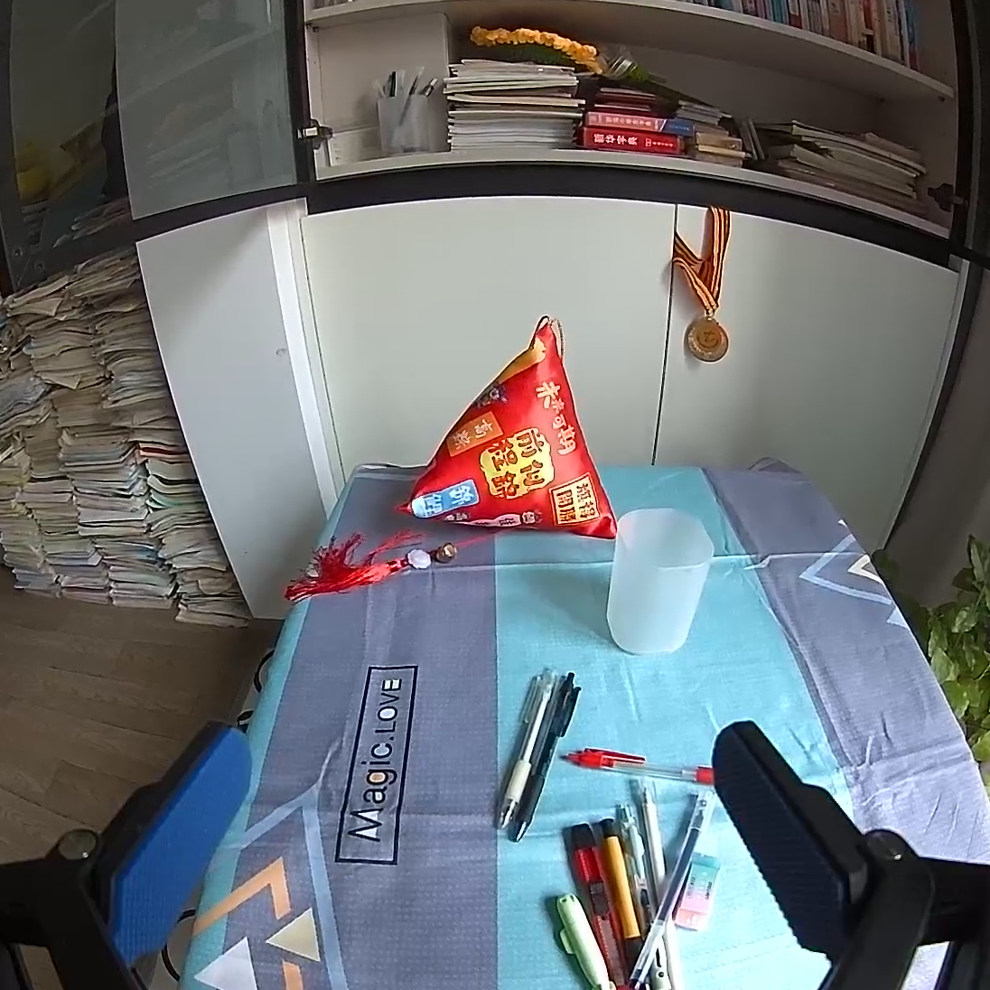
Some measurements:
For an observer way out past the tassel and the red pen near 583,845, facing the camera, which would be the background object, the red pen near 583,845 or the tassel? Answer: The red pen
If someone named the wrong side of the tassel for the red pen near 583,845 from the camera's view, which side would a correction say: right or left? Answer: Right
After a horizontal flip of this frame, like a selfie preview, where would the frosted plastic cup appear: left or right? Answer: Left
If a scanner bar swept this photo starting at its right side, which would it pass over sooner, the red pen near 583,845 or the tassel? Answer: The red pen
